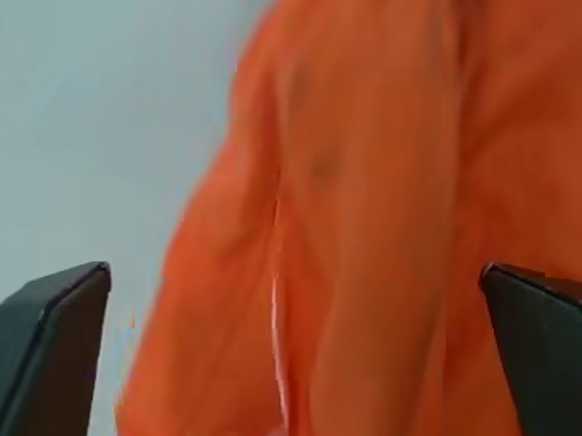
Q: Give the depth of the point at <279, 351> relative to the camera. I need it in centimeters. Round it. Answer in JSON.
A: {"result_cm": 19}
Q: What is the range offset of the point at <282, 292> behind the point at <528, 316>, in centimeters? Round it. Answer in JSON.
A: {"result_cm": 11}
Q: how far away is the point at <563, 382> from the camera in this shot
I need it in centimeters. Round it. Answer in JSON.
A: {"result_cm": 8}
